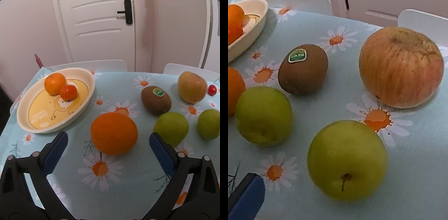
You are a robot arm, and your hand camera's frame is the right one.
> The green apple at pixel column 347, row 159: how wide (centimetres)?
The green apple at pixel column 347, row 159: about 5.1 centimetres.
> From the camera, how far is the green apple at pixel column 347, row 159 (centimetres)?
12.5 centimetres or so.
